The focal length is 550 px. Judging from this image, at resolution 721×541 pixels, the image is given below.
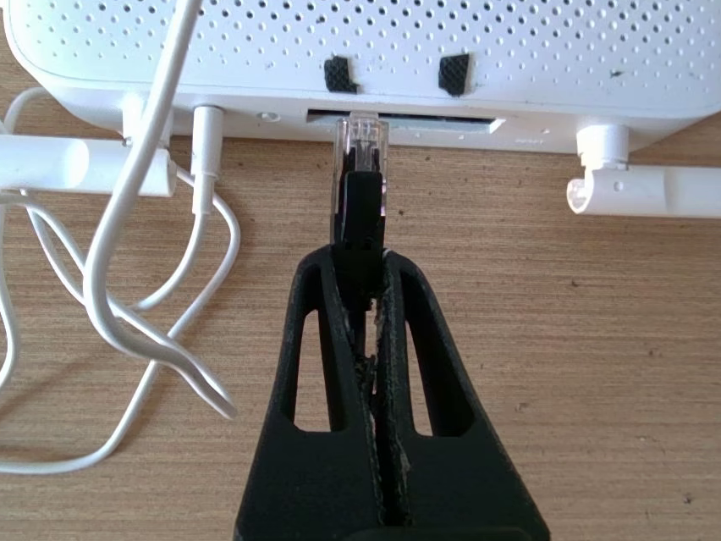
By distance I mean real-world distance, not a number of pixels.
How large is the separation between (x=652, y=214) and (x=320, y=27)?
0.117 meters

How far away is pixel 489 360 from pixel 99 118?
0.153 m

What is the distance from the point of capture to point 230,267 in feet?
0.608

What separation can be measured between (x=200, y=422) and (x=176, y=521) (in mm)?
33

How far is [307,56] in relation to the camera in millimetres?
155

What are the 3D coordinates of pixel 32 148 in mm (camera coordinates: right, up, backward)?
(-96, 36, -153)

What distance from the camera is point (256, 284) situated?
0.611ft

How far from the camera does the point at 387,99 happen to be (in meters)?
0.159

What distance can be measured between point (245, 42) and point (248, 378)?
0.104 metres

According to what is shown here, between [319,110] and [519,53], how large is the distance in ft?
0.196

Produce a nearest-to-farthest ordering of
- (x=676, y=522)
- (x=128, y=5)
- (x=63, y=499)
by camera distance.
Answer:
(x=128, y=5) < (x=63, y=499) < (x=676, y=522)

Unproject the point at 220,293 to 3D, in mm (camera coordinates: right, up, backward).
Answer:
(-48, -8, -184)

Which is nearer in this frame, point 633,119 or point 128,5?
point 128,5

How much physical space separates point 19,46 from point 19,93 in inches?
1.68

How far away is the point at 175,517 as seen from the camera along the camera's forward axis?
0.174 meters

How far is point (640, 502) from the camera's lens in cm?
19.9

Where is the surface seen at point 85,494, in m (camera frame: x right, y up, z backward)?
(-0.090, -0.074, -0.171)

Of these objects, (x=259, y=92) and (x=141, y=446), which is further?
(x=141, y=446)

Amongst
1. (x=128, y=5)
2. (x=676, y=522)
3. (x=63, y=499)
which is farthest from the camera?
(x=676, y=522)

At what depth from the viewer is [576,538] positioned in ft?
0.639

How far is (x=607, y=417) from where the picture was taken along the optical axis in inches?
7.87

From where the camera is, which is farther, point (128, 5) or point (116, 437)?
point (116, 437)

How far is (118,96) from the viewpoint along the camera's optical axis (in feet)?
0.502
